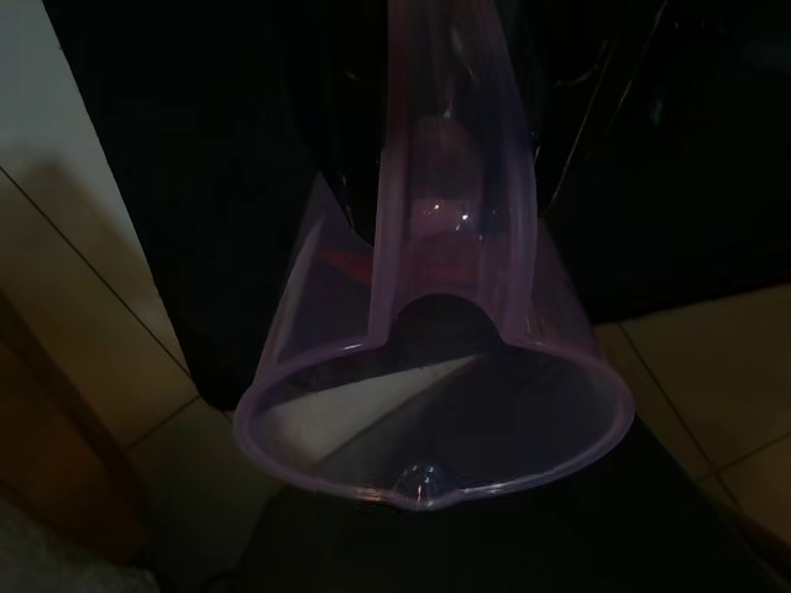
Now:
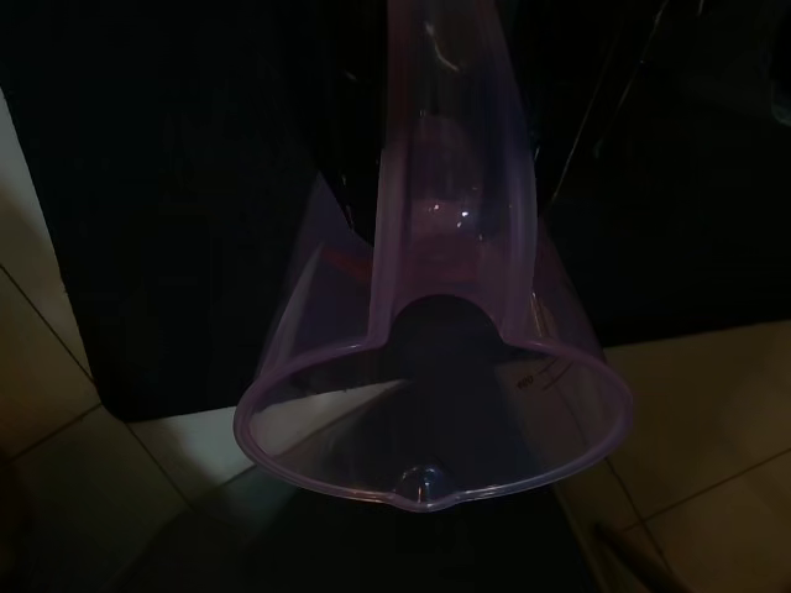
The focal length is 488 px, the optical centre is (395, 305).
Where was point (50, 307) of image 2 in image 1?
[149, 311]
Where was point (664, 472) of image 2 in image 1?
[735, 424]
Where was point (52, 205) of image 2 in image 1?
[144, 218]
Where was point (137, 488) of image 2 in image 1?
[236, 470]
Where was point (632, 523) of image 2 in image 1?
[705, 474]
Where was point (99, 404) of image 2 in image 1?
[198, 396]
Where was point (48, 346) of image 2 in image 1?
[150, 347]
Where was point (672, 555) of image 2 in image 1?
[747, 503]
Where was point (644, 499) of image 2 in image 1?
[716, 451]
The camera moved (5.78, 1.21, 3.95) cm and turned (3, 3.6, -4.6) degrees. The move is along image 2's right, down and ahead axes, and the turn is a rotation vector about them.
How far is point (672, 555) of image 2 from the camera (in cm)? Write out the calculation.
Match in image 1: (747, 503)
Lens distortion: small
With the camera's turn undone = (747, 503) rotated by (-3, -3.6, 4.6) degrees = (693, 551)
Disparity in x = 693 − 672 = 21 px
Pixels from centre = 693 − 395 = 298 px
Depth = (focal length × move right − pixels from centre × move ahead) / disparity = (488 × 5.78 − 298 × 3.95) / 21 = (2820.64 − 1177.1) / 21 = 1643.54 / 21 = 78.3 cm
